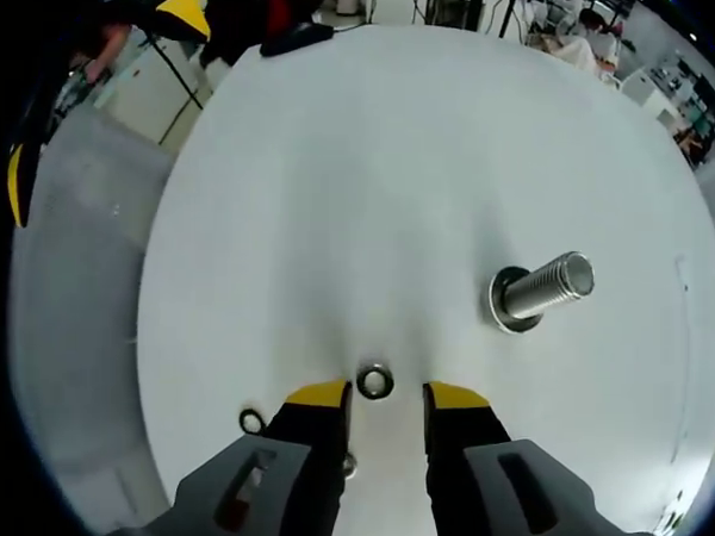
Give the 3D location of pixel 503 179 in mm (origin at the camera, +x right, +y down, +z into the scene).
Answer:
(102, -64, 150)

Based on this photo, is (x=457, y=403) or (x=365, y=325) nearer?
(x=457, y=403)

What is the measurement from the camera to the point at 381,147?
0.166 m

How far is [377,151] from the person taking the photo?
0.164m

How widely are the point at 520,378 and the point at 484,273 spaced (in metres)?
0.065

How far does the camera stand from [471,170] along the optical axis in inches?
6.06

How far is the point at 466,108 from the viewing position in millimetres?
177

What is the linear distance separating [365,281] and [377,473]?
10.8 cm

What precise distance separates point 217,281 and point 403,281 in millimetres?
115

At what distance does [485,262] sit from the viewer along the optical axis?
0.133 m

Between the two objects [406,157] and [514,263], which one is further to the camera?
[406,157]

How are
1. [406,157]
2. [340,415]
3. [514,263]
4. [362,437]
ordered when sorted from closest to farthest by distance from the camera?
[340,415]
[362,437]
[514,263]
[406,157]

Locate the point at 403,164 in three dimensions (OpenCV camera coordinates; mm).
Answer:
(30, -70, 159)

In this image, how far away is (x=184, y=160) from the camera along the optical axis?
190mm

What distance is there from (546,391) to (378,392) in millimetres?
101

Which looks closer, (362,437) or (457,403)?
(457,403)

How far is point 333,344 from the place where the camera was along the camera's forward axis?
0.127 meters

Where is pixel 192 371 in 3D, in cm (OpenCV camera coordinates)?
(-10.8, 6.5, 12.8)

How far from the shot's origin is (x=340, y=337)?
128mm

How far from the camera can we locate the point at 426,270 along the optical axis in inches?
5.31

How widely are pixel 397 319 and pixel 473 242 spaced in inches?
2.53

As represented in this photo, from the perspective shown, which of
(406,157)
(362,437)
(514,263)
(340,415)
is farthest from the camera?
(406,157)

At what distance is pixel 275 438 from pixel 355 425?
64 millimetres
